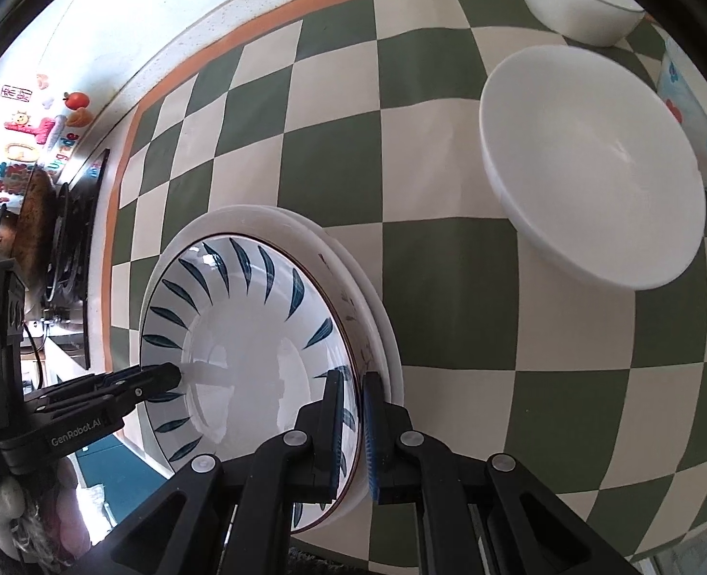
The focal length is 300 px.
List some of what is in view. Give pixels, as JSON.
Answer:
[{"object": "flower-patterned bowl", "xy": [704, 120]}, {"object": "pan", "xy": [39, 227]}, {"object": "large white bowl", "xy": [589, 193]}]

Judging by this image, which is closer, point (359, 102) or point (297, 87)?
point (359, 102)

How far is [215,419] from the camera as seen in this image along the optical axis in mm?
174

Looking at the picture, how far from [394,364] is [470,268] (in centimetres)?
6.7

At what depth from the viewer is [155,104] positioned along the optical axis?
30.2 cm

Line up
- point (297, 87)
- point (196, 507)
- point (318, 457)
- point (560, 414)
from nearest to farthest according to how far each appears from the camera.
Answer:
1. point (196, 507)
2. point (318, 457)
3. point (560, 414)
4. point (297, 87)

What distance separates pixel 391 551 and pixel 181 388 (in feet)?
0.641

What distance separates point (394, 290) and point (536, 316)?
79 millimetres

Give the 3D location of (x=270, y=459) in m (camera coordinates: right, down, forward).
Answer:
(-0.021, 0.044, 0.065)

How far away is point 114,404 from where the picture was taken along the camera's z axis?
132 mm

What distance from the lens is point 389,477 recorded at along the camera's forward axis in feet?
0.213

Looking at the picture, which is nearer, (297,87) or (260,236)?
(260,236)

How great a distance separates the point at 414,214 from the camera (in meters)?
0.160

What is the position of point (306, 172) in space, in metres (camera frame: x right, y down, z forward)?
(-0.032, -0.078, 0.189)

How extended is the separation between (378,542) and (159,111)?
0.529m

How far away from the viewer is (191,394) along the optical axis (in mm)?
181

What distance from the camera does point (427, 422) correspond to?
15.0cm

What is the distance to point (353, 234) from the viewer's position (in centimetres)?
17.3
